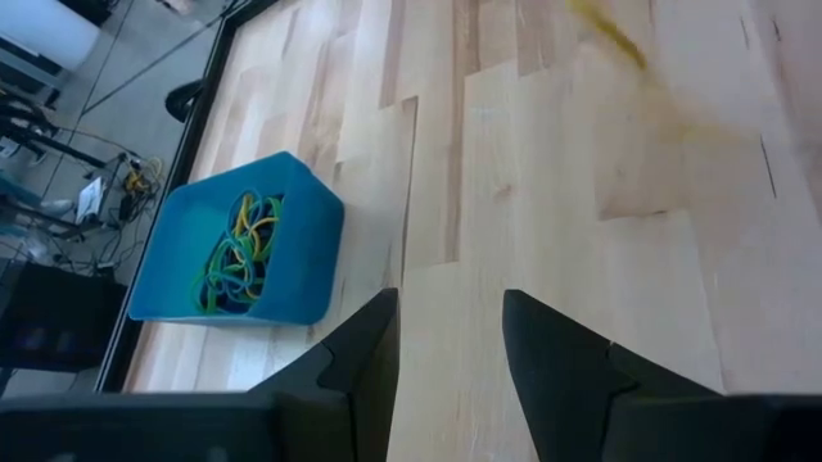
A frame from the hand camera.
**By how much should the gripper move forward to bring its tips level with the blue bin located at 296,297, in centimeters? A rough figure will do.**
~17 cm

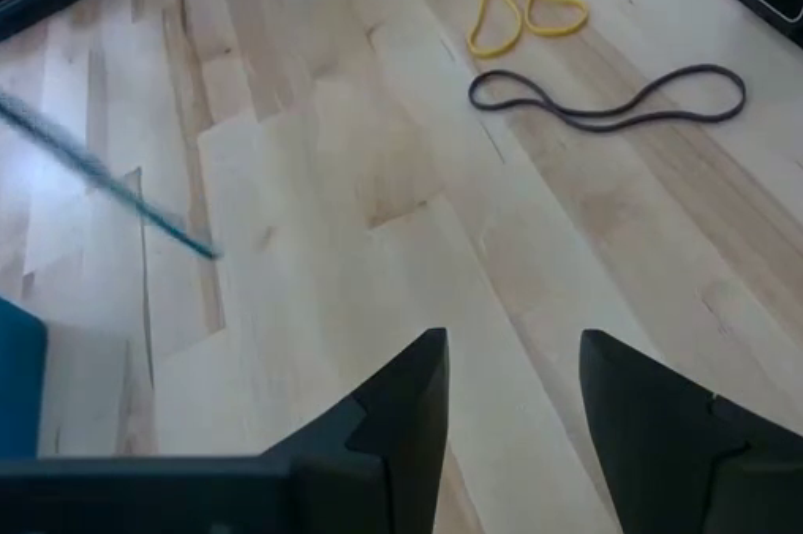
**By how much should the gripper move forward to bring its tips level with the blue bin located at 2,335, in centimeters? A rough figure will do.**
~14 cm

